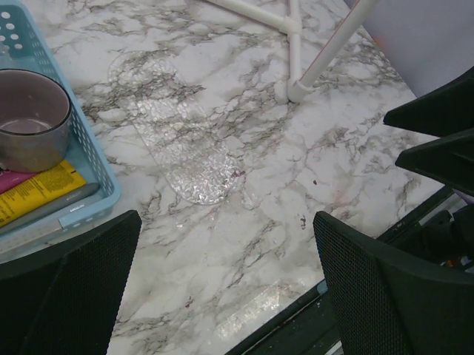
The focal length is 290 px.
- Relative to the gripper, how far over to the left or right is the mauve mug?
- Left 0.241 metres
- Looking at the image, is the yellow toothpaste tube situated on the gripper's left or right?
- Left
- camera to the mauve mug distance pls
- Approx. 0.348 metres
